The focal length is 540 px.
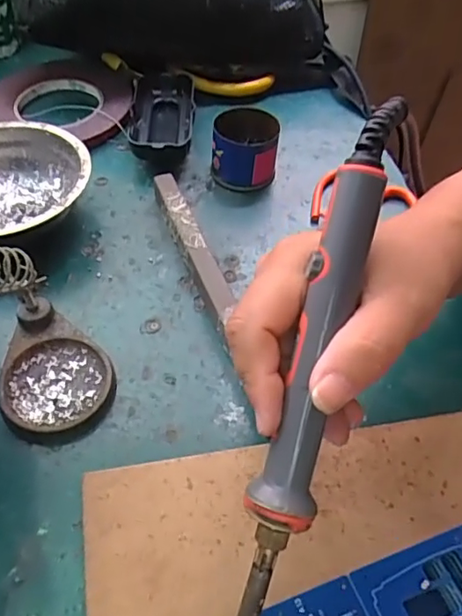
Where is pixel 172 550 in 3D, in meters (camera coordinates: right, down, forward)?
(-0.029, 0.119, 0.262)

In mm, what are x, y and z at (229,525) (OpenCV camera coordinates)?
(-1, 110, 272)

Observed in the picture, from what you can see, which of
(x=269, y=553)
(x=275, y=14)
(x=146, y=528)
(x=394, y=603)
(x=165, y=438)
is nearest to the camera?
(x=269, y=553)

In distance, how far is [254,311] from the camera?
0.671 ft

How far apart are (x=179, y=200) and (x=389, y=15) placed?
16.01 inches

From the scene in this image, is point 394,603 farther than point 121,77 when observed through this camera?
No

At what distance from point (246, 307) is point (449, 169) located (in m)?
0.69

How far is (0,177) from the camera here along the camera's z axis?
42.1 cm

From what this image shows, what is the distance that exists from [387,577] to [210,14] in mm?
455

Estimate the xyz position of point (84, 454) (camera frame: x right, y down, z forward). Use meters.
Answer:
(-0.082, 0.081, 0.293)

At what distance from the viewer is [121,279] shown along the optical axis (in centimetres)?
37.7

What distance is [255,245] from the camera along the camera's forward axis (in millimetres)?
399

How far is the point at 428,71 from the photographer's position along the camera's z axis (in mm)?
756

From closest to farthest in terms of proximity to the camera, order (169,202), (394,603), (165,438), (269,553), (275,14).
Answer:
(269,553) < (394,603) < (165,438) < (169,202) < (275,14)

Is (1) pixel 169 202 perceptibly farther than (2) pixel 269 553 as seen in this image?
Yes

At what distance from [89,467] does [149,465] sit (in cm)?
3.3

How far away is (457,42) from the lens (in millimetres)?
741

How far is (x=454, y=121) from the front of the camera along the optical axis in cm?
74.7

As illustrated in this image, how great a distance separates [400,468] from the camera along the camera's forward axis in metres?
0.30

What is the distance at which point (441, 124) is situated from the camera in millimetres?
745

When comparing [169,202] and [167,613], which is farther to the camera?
[169,202]

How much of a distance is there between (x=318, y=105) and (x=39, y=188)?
0.27 metres
